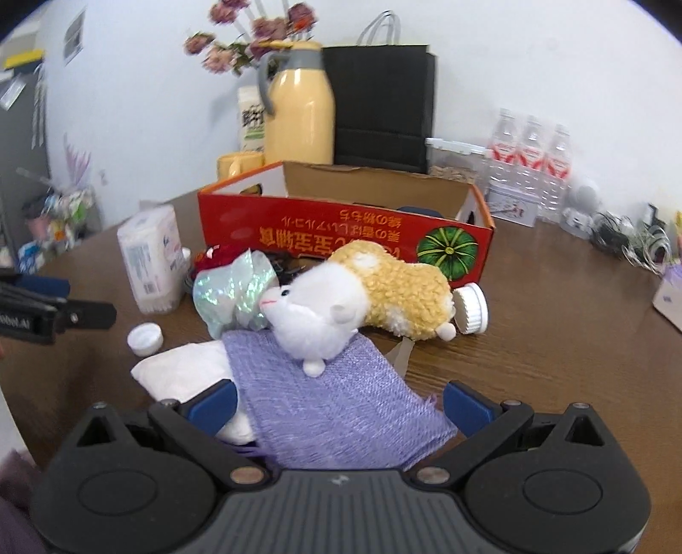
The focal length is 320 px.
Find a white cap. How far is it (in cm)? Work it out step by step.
Position in the image: (469, 301)
Edge pixels: (469, 283), (472, 333)
Apparent span = sqrt((472 - 469)^2 + (333 - 283)^2) = 50 px
Real span: about 3.8 cm
Depth = focal length * real span / apparent span = 320 * 3.8 / 50 = 24.3 cm
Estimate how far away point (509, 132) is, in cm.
53.1
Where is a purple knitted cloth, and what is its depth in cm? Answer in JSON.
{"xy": [356, 416], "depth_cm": 16.6}
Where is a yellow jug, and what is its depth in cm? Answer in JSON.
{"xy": [299, 106], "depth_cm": 48.7}
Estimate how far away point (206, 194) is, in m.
0.327
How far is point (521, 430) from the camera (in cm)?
7.3
